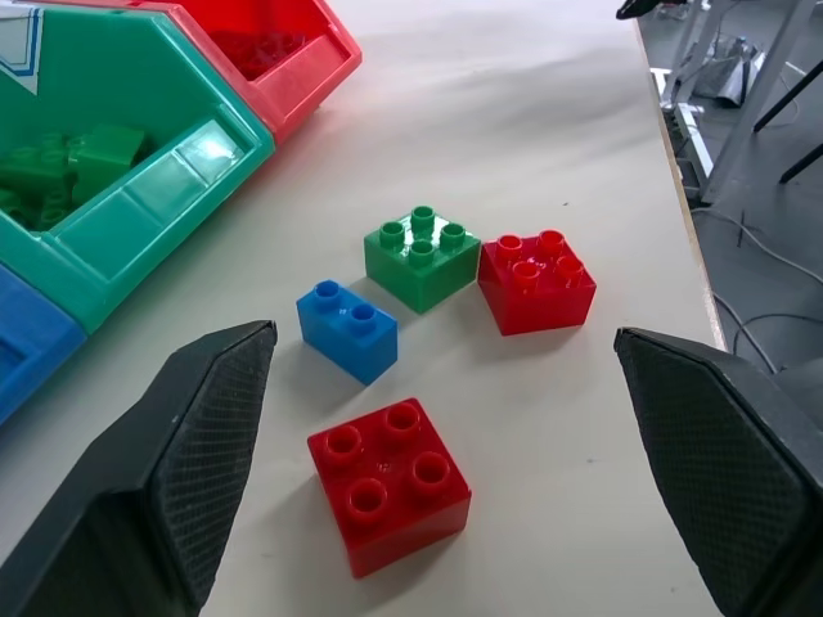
<question>Measure longest side of the small blue block seen at (347,332). In centimetres, please. Answer in JSON.</question>
<answer>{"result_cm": 3.8}</answer>
<question>Range to the small blue block seen at (347,332), in centimetres? Answer in JSON.</question>
<answer>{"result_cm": 16.4}</answer>
<question>Estimate the camera's range to the green block seen at (422,259). In centimetres, please. Answer in JSON.</question>
<answer>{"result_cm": 18.6}</answer>
